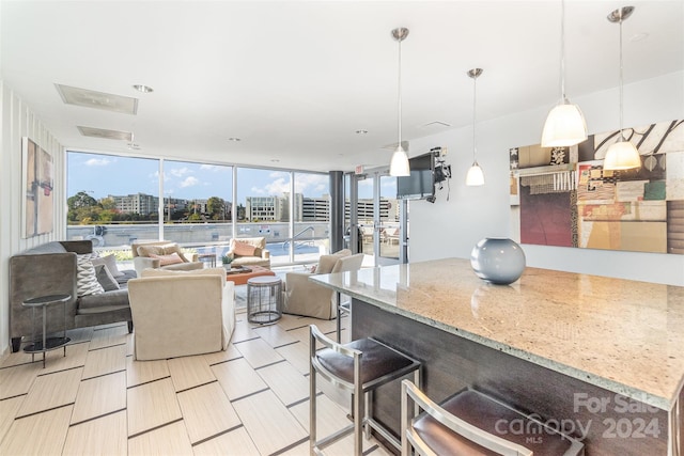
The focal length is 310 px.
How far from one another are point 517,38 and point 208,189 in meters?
6.55

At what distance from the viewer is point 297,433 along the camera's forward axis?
196cm

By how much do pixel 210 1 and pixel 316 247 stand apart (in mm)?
7277

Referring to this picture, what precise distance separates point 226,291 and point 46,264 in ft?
5.52

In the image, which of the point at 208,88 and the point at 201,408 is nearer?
the point at 201,408

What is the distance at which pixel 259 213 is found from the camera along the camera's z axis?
7840mm

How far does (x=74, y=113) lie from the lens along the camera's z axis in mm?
3746

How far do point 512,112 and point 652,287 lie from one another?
266 cm

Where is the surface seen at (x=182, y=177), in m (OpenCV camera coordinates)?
(-3.48, -1.09, 6.81)

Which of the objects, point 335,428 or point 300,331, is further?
point 300,331

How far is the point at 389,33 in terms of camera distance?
7.01 feet

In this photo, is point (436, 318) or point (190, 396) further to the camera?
point (190, 396)

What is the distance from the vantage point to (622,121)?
9.70ft

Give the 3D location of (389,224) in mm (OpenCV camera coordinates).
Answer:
(1065, -72, 7004)

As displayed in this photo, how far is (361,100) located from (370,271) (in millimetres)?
2019

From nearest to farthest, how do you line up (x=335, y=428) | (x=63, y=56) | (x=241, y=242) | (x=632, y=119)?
1. (x=335, y=428)
2. (x=63, y=56)
3. (x=632, y=119)
4. (x=241, y=242)

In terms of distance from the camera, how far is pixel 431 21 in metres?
2.01

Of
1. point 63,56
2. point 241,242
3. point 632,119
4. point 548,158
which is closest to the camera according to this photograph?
point 63,56

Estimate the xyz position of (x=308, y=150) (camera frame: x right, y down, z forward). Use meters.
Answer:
(-0.63, -1.46, 5.84)

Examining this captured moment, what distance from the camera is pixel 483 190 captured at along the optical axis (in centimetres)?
416

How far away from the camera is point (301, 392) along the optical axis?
7.84 ft

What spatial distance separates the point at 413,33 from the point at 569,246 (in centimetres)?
279

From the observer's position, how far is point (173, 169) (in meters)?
6.71
